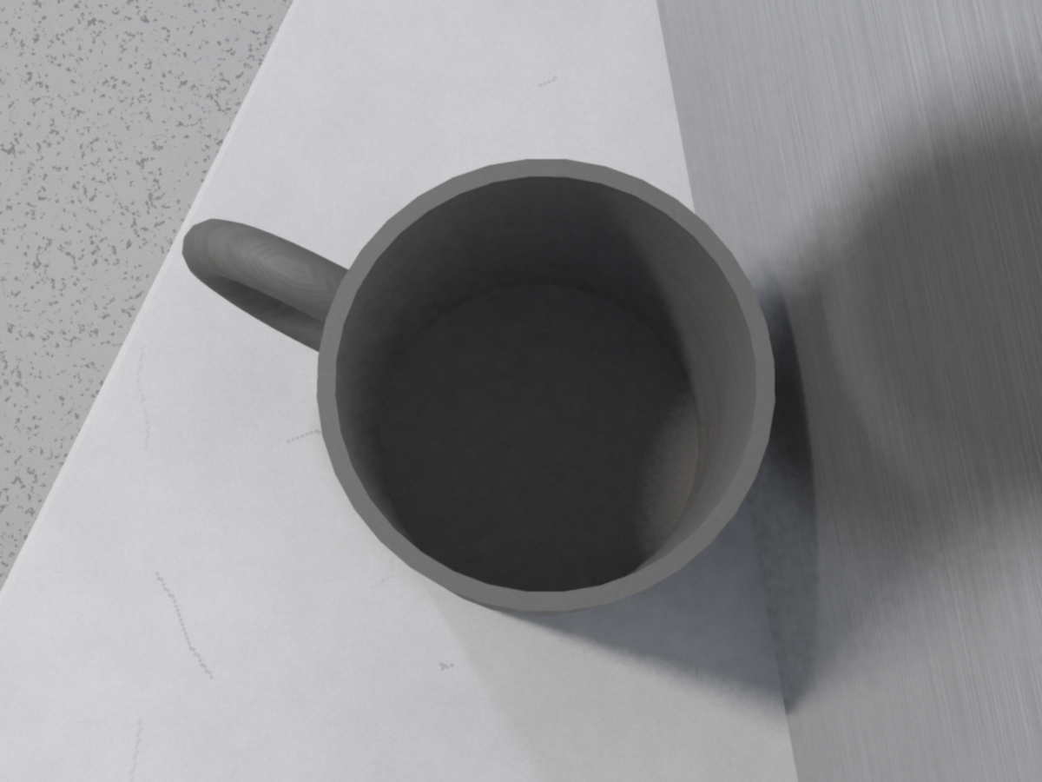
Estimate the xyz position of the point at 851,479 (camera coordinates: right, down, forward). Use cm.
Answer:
(4.9, 1.3, 22.9)

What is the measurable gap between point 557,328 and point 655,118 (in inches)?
2.10

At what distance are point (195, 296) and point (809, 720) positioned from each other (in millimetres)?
157

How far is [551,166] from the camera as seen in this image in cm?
25.2

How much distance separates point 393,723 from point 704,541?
106 millimetres

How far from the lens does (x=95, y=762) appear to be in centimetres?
31.9

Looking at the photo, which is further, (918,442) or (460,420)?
(460,420)

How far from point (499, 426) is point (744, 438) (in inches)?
3.34

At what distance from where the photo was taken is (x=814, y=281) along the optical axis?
233 millimetres

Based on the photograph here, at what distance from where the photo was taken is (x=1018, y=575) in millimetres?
161

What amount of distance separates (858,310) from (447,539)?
0.135 metres

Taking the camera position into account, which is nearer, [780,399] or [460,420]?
[780,399]

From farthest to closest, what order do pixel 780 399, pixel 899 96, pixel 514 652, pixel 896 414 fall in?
pixel 514 652 > pixel 780 399 > pixel 896 414 > pixel 899 96

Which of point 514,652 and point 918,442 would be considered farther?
point 514,652

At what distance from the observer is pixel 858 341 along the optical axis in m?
0.213

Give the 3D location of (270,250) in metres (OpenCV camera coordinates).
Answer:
(-0.043, -0.024, 0.260)

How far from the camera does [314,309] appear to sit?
26.1 centimetres

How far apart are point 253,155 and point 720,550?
0.134 meters

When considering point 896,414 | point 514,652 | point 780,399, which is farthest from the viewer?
point 514,652

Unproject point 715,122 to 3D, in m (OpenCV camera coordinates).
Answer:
(0.038, -0.052, 0.296)

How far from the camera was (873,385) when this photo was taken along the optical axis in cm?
20.8

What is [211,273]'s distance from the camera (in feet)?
0.905

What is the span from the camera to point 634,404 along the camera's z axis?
327mm
